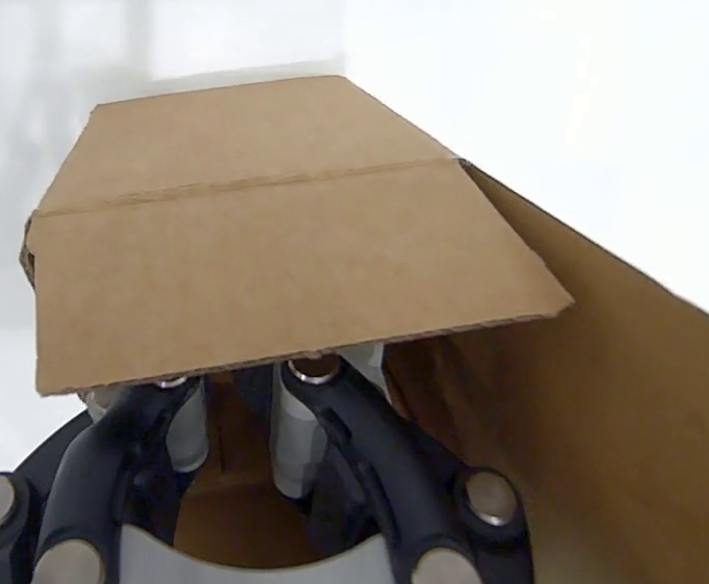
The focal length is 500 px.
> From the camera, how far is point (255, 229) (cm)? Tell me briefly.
Roughly 8.1 cm.
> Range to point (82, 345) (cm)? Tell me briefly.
6.4 cm or so.
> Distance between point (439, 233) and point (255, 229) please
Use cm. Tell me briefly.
approx 3.1 cm
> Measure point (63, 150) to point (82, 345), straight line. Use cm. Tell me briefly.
They're about 11.0 cm apart.
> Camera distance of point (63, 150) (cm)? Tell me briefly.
It's about 14.3 cm away.
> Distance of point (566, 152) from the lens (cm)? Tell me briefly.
Roughly 20.0 cm from the viewpoint.
